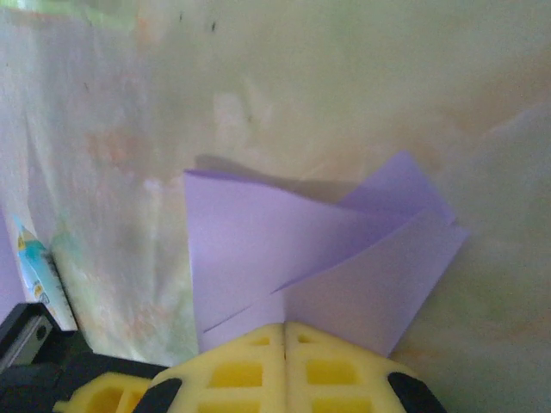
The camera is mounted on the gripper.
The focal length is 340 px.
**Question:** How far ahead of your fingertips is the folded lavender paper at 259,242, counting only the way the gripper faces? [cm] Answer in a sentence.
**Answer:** The forward offset of the folded lavender paper at 259,242 from the gripper's fingertips along the approach axis is 1.3 cm.

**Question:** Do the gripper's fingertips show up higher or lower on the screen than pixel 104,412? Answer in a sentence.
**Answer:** The gripper's fingertips are higher in the image.

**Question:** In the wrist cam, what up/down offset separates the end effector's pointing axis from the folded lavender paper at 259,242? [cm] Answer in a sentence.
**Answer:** In the end effector frame, the vertical misalignment between the approach axis and the folded lavender paper at 259,242 is 2.3 cm up.

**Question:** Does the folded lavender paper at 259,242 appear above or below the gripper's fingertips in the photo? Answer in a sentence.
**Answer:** In the photo, the folded lavender paper at 259,242 is above the gripper's fingertips.

